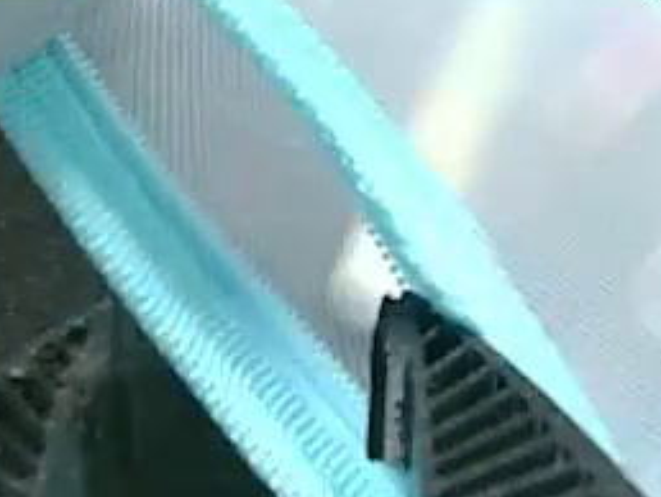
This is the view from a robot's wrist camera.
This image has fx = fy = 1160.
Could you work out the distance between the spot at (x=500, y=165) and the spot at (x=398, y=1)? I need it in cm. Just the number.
5.2
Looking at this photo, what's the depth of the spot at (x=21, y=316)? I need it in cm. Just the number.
25.2
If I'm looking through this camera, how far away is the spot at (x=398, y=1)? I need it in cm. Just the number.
30.5
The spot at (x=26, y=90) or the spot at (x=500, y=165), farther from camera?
spot at (x=500, y=165)
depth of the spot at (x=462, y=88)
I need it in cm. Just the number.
30.0
